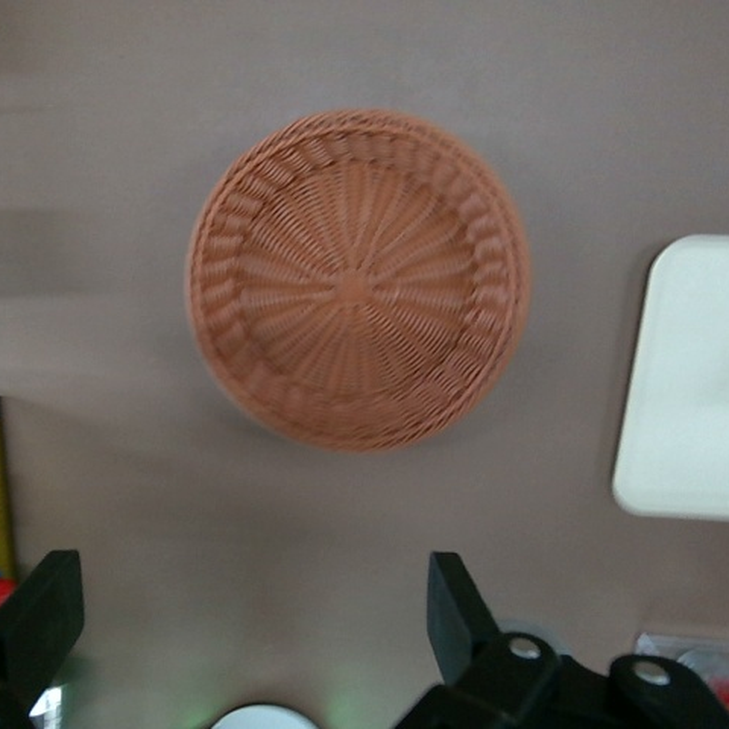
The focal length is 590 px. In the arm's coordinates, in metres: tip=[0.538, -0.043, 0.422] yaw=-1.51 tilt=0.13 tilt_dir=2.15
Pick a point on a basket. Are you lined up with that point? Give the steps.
Basket: pixel (357, 261)
Spot straight below the gripper: (336, 329)
Error right in the picture ≈ 0.020 m
Error up in the picture ≈ 0.063 m
Picture right, in the arm's axes = (cos(yaw), sin(yaw)) = (cos(-1.51), sin(-1.51)) = (0.061, -0.998)
Picture up, in the arm's axes = (-sin(yaw), cos(yaw)) = (0.998, 0.061)
Move = error right × picture right + error up × picture up = 0.020 × (0.061, -0.998) + 0.063 × (0.998, 0.061) = (0.064, -0.016) m
Target = tip + move = (0.538, -0.043) + (0.064, -0.016) = (0.602, -0.059) m
Distance to move = √(0.064² + (-0.016)²) = 0.066 m
Lined up (within 0.02 m)? 0.066 ≥ 0.02, so no
